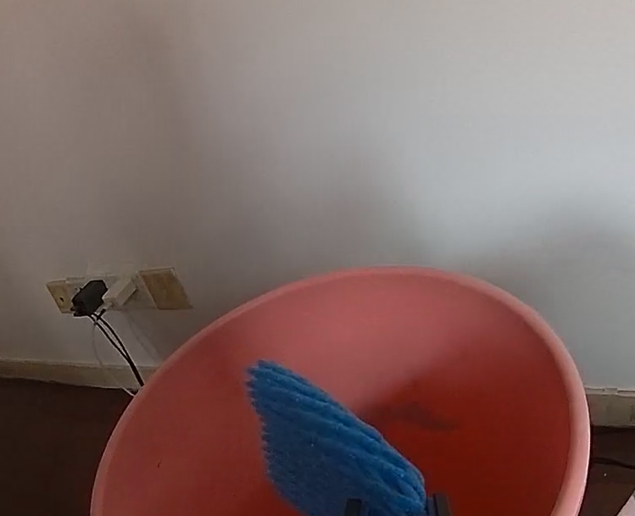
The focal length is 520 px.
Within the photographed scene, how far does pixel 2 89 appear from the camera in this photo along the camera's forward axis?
81.6 centimetres

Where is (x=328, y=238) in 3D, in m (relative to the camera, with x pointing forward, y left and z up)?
(0.739, -0.015, 0.028)

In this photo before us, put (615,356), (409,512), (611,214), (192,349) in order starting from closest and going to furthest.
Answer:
1. (409,512)
2. (192,349)
3. (611,214)
4. (615,356)

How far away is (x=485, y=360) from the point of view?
258 millimetres

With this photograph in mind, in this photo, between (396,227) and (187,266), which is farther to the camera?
(187,266)

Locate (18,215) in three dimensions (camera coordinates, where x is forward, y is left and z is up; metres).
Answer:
(1.012, 0.654, 0.127)

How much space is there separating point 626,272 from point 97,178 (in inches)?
32.61

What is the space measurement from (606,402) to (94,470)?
3.527 ft

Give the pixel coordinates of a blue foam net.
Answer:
(337, 456)

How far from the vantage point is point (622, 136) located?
0.49 meters

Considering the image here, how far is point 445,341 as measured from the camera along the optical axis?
0.28 metres

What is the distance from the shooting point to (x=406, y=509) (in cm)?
10.6

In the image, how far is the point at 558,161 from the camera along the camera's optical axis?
0.54m

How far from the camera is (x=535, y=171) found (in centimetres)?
55.9

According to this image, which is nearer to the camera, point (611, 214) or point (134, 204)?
point (611, 214)

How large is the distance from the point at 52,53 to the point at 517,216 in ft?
2.45

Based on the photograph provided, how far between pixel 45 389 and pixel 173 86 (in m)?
1.13

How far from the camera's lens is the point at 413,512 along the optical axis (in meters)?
0.10
